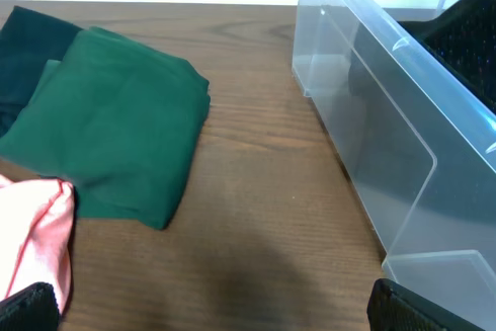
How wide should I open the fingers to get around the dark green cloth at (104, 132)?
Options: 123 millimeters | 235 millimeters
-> 123 millimeters
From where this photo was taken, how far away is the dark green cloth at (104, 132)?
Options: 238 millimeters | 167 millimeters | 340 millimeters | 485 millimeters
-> 238 millimeters
